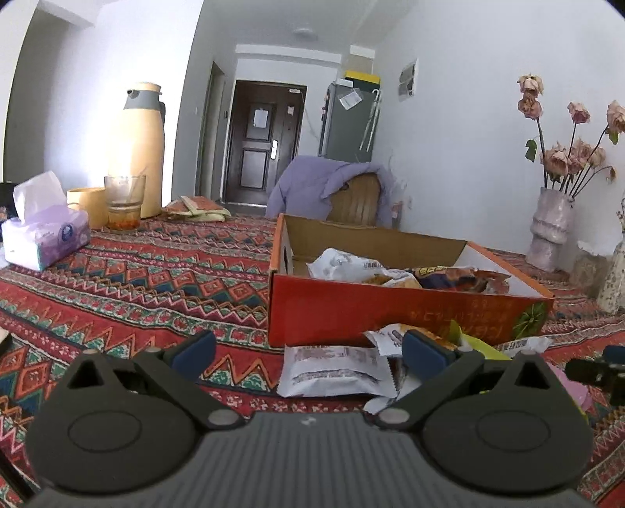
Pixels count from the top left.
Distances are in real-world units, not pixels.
Question: How far is the point at x=181, y=88 located from the point at x=385, y=230?
Answer: It comes to 106.6 inches.

Question: Determine whether the point at x=62, y=249 or the point at x=331, y=405 is closer to the camera.
Answer: The point at x=331, y=405 is nearer the lens.

Question: Depth of the point at x=181, y=88 from the viewer?
Answer: Looks like 86.8 inches.

